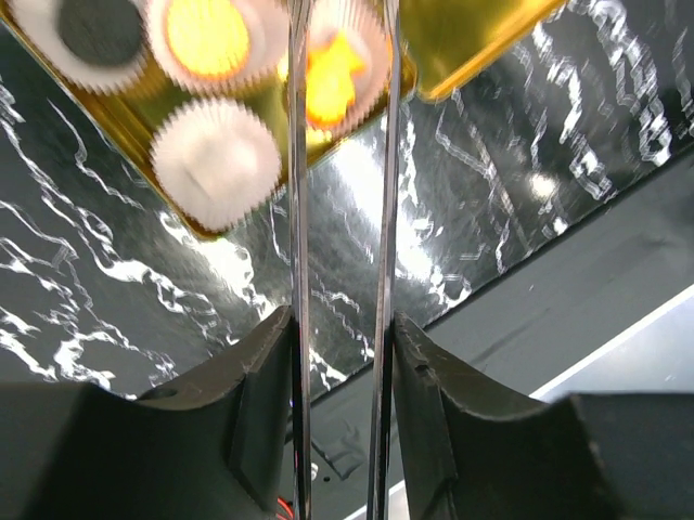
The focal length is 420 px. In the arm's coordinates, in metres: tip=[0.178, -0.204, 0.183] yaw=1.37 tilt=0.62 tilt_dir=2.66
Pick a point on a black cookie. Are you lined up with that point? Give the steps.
Black cookie: pixel (102, 31)
Going straight down, the gripper lands at: (300, 226)
Error right in the image: about -0.116 m
Error up in the image: about 0.121 m
Image right, in the arm's axes = (cos(yaw), sin(yaw)) = (cos(1.37), sin(1.37)) = (0.199, 0.980)
Image up, in the arm's axes = (-sin(yaw), cos(yaw)) = (-0.980, 0.199)
Move = error right * image right + error up * image up = -0.116 * (0.199, 0.980) + 0.121 * (-0.980, 0.199) = (-0.142, -0.090) m
Goal = tip + move = (0.178, -0.204) + (-0.142, -0.090) = (0.036, -0.294) m
Length of the move = sqrt((-0.142)^2 + (-0.090)^2) = 0.168 m
Lined up (within 0.02 m)? 0.168 >= 0.02, so no
